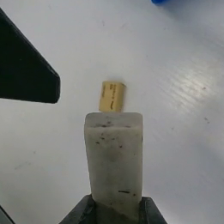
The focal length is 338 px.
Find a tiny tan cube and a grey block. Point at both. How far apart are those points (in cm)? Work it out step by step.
Tiny tan cube: at (112, 96), depth ≈ 35.6 cm
Grey block: at (113, 160), depth ≈ 12.5 cm
Difference across the image ≈ 6.9 cm
Depth difference = 35.6 − 12.5 = 23.1 cm
Straight-line distance = √(difference across the image² + depth difference²) = √(6.9² + 23.1²) = 24.1 cm
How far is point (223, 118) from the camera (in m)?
0.31
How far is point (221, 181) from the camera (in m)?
0.30
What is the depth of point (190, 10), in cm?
33.0
